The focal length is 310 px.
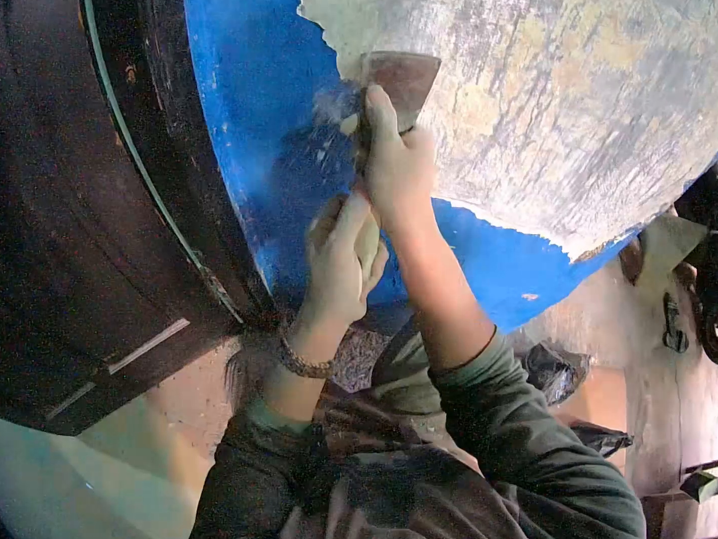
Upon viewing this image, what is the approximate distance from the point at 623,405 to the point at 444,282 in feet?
3.769

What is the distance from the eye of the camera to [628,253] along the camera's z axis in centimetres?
94.4

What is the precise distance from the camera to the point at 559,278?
446mm

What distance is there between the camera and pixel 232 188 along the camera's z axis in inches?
16.35

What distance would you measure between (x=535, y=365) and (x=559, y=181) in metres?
0.611

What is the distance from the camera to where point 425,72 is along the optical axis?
0.705 ft

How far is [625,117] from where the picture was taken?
0.611 feet

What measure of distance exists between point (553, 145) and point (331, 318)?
27.3cm

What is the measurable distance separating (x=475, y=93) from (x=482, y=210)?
0.163m

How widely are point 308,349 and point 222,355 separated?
620 millimetres

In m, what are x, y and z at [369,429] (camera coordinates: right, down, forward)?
(0.009, 0.254, 0.449)

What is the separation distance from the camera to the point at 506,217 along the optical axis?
35.9 centimetres

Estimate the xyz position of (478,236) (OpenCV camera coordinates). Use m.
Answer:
(0.163, -0.045, 0.403)

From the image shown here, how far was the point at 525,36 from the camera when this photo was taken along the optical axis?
17.0 cm

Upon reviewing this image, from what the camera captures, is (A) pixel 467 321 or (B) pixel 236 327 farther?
(B) pixel 236 327

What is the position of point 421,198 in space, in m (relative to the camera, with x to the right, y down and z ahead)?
(0.048, -0.055, 0.234)

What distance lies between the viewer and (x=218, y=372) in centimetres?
75.6

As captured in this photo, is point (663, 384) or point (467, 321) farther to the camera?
point (663, 384)

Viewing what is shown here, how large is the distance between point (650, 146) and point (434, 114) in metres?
0.241

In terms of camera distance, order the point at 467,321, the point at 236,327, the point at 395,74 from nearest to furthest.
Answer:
the point at 395,74 < the point at 467,321 < the point at 236,327

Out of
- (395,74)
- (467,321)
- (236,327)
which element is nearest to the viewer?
(395,74)

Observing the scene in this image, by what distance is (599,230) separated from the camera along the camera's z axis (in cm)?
32.2
